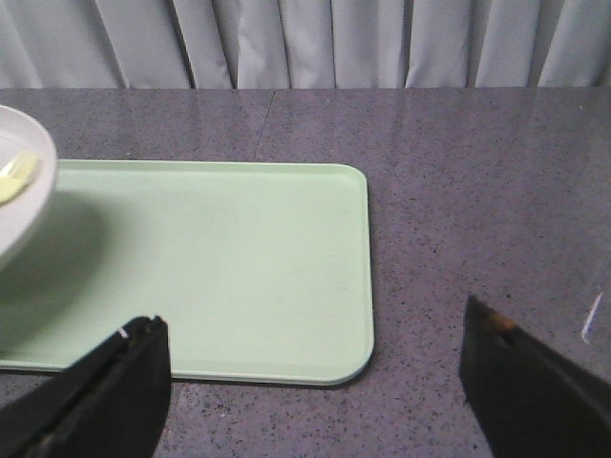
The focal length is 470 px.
### From the gripper, is the light-green tray near (246, 255) toward the left or right edge of the image? Return JSON.
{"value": "left"}

### With respect to the plate near (22, 133), is the light-green tray near (246, 255) on the right or the left as seen in the photo? Return JSON.
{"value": "right"}

### Assuming the plate near (22, 133) stays put, should the light-green tray near (246, 255) be carried down or up in the picture to reach it? Return JSON.
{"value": "up"}

